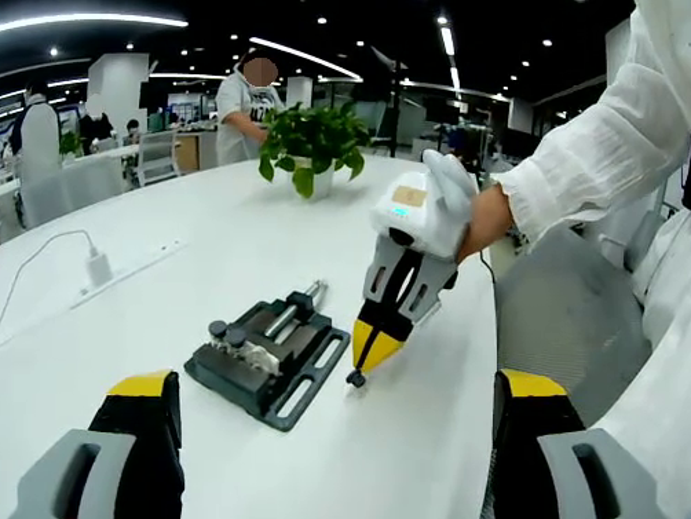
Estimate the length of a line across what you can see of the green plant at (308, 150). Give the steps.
Real span ≈ 28.1 cm
Opposite edges: (260, 151), (358, 149)
Span in the image = sqrt((358 - 260)^2 + (151 - 149)^2) = 98 px
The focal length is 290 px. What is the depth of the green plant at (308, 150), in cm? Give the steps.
Distance from the camera = focal length * real span / span in the image = 290 * 28.1 / 98 = 83.2 cm
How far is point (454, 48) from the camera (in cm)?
377.2
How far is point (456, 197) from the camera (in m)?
0.191
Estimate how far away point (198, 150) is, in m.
4.218
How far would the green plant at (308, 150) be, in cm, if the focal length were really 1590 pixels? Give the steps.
Distance from the camera = focal length * real span / span in the image = 1590 * 28.1 / 98 = 455.9 cm
